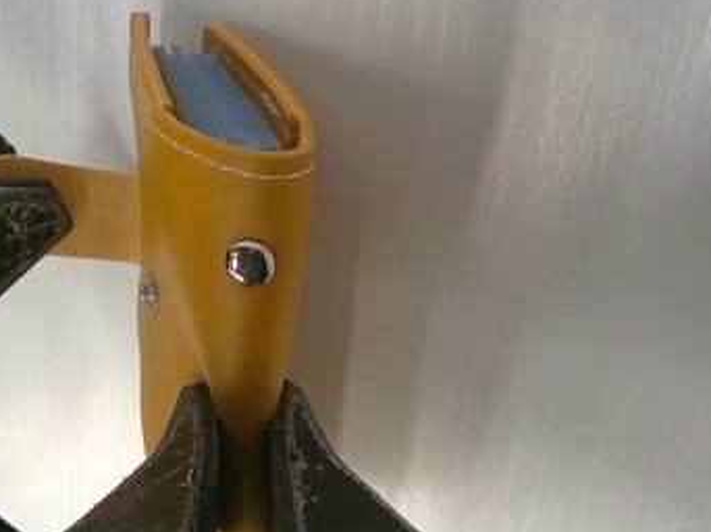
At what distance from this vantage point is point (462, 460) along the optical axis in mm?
160

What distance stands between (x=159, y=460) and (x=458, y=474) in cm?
7.7

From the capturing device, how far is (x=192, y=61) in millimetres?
145

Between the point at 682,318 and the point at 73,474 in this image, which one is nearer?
the point at 682,318

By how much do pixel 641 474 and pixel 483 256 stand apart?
0.04 meters

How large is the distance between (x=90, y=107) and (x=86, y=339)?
0.216ft

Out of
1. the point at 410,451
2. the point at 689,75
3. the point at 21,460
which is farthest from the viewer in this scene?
the point at 21,460

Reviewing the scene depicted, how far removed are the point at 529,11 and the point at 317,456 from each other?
76 millimetres

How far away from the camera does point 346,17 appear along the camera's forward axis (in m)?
0.15

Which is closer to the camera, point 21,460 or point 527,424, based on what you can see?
point 527,424

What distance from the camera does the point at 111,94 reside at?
0.19 m

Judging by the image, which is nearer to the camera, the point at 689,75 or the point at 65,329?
the point at 689,75

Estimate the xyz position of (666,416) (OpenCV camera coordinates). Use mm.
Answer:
(50, 24, 135)

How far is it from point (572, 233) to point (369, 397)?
0.06 metres

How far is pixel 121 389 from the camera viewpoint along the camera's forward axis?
217 millimetres

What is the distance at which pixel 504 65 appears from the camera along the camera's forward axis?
0.14 metres

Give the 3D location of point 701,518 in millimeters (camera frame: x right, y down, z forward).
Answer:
(56, 41, 136)

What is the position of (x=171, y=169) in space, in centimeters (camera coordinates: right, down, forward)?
(-2.6, -1.4, 11.4)

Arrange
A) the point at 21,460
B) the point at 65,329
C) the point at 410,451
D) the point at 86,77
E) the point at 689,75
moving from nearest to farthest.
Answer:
the point at 689,75, the point at 410,451, the point at 86,77, the point at 65,329, the point at 21,460

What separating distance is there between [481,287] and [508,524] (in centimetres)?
4.7

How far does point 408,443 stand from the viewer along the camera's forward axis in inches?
6.53

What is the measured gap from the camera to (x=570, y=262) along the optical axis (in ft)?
0.45

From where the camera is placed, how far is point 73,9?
0.615ft
